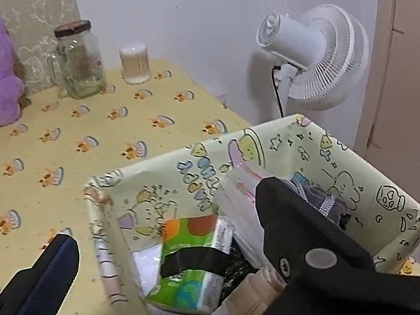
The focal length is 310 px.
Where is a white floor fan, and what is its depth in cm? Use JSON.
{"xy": [317, 55], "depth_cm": 67.5}
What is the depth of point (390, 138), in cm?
109.0
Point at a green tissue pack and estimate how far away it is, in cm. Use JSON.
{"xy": [190, 266], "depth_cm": 20.1}
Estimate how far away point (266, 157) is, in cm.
26.1
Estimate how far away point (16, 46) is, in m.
0.548
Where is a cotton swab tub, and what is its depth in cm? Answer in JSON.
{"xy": [135, 63], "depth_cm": 57.2}
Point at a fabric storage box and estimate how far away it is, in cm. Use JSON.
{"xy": [132, 309], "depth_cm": 14.1}
